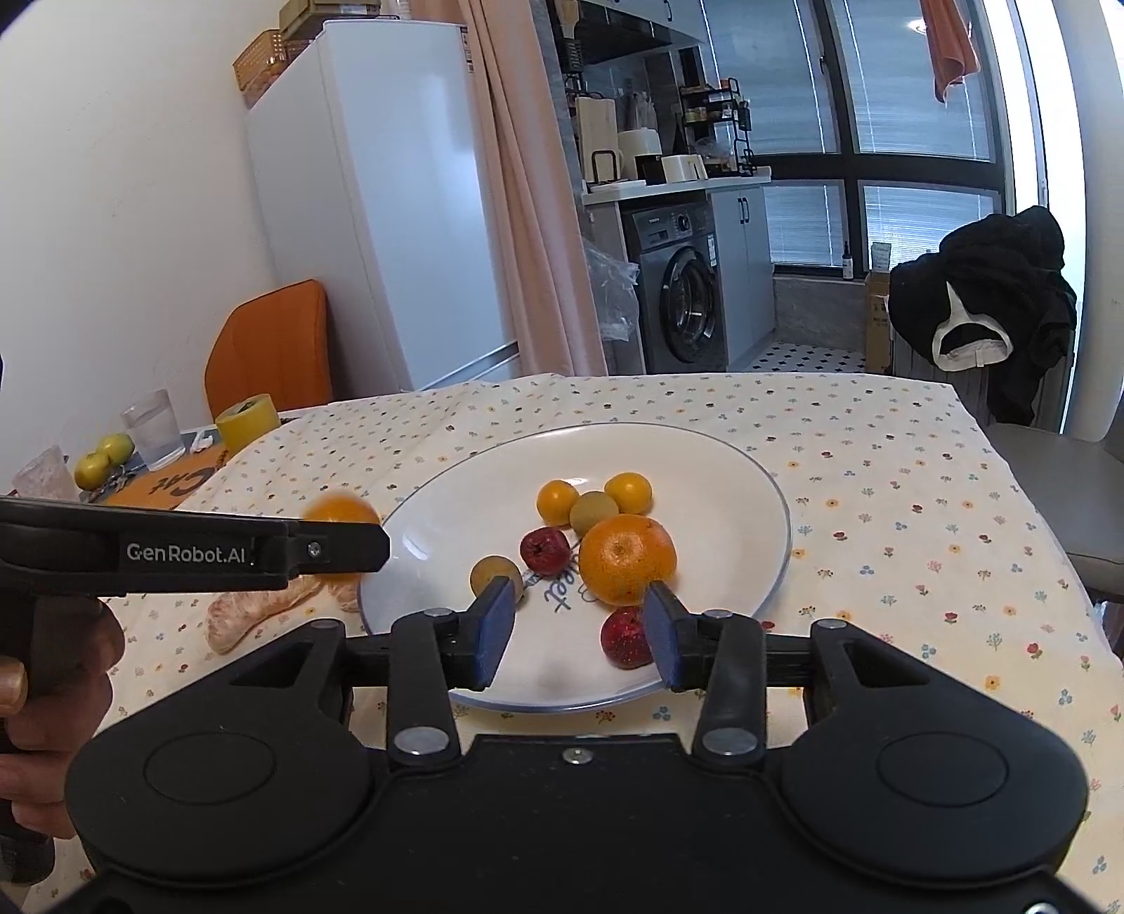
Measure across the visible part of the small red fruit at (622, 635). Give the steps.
Physical size ≈ 2.6 cm
Edge pixels: (616, 609), (631, 669)
Size in pixels = √((631 - 616)² + (669 - 609)²) = 62 px
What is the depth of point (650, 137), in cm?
185.3
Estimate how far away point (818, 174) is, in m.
2.14
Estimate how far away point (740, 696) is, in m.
0.07
